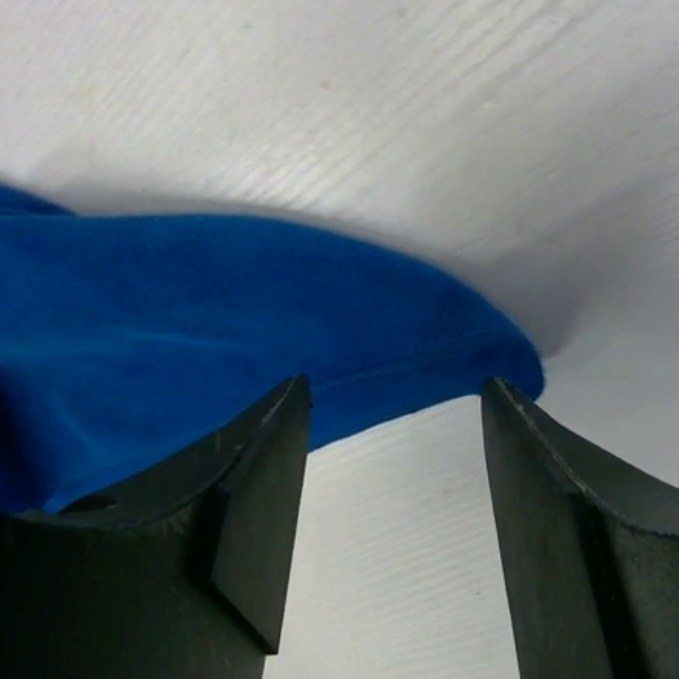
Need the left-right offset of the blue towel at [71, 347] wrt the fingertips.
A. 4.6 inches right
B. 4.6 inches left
B.
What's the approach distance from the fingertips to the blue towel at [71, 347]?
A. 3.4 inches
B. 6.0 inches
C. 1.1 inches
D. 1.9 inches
D.
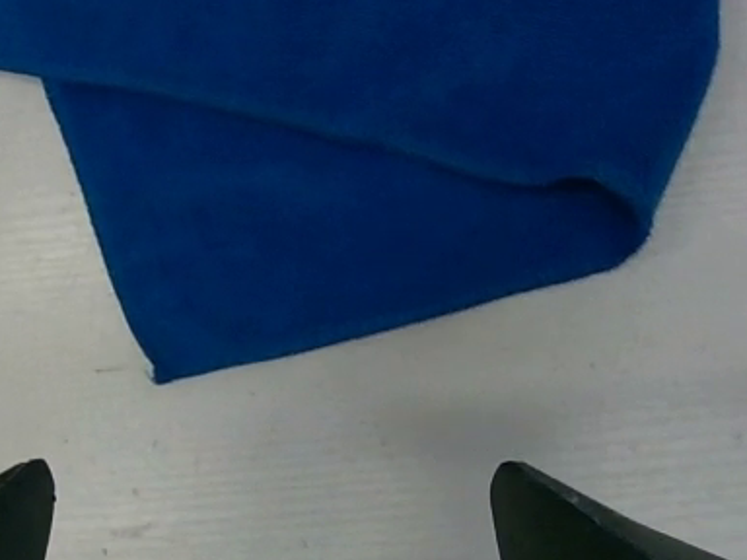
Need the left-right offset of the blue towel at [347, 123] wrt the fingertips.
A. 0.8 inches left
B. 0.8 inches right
B.
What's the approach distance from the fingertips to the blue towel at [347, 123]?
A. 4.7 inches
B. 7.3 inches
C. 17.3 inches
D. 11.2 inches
A.
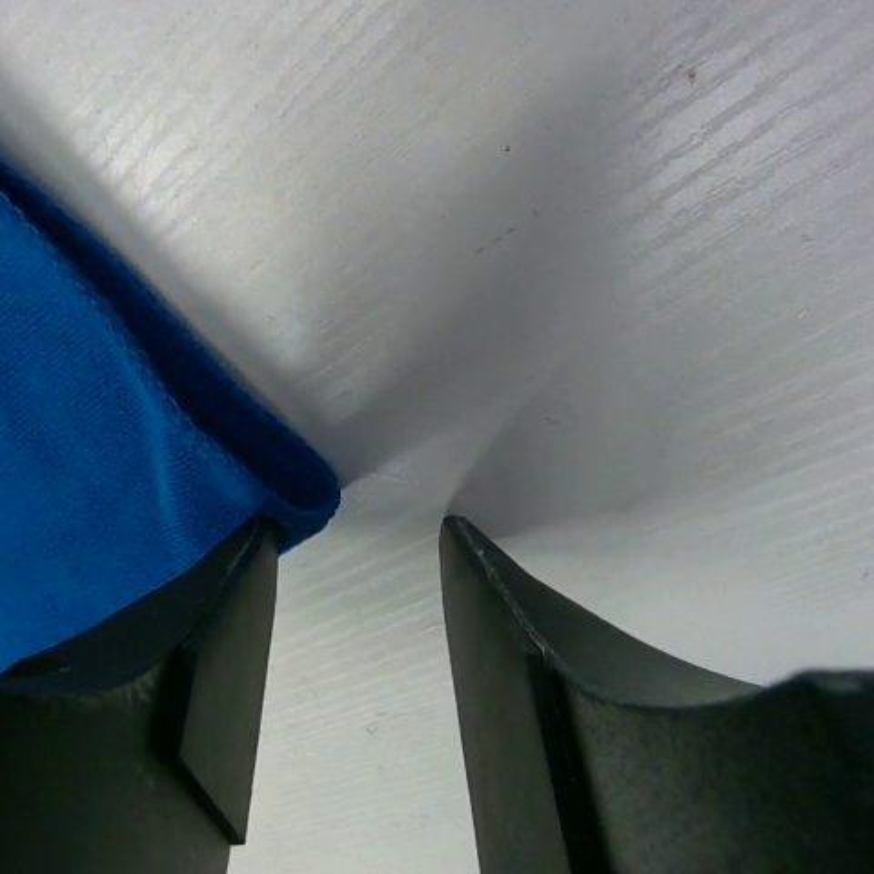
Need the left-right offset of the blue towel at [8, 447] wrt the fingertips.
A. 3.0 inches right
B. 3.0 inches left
B.
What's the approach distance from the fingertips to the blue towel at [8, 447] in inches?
0.6 inches
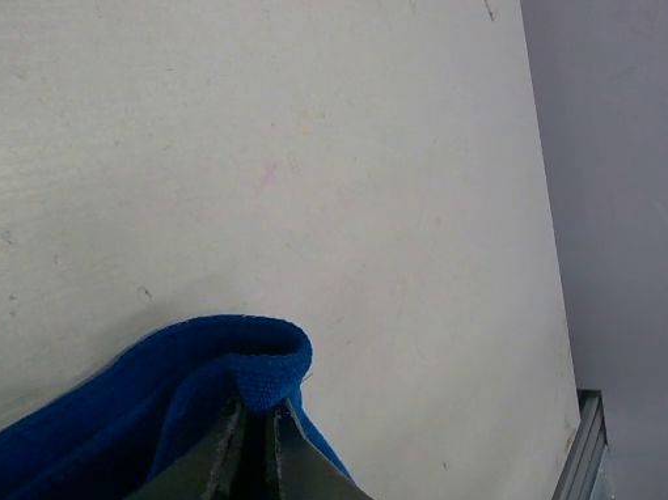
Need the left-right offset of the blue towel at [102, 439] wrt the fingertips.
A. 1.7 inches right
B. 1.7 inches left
B.
